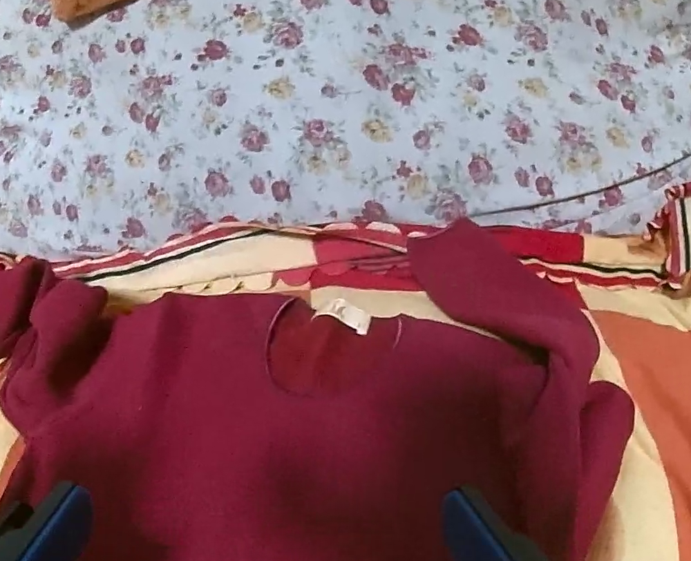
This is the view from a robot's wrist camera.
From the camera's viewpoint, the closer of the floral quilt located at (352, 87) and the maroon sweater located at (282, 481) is the maroon sweater.
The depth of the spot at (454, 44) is 365 mm.
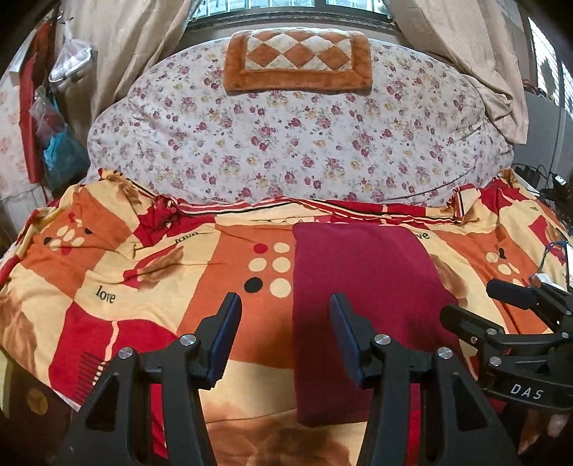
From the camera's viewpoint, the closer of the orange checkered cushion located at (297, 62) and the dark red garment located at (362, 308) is the dark red garment.
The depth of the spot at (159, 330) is 233 mm.
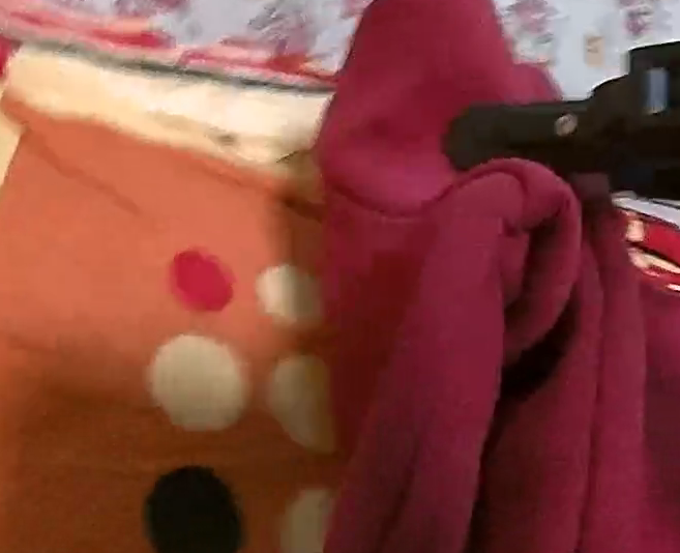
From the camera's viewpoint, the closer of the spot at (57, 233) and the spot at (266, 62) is the spot at (57, 233).
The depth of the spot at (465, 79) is 165 mm.
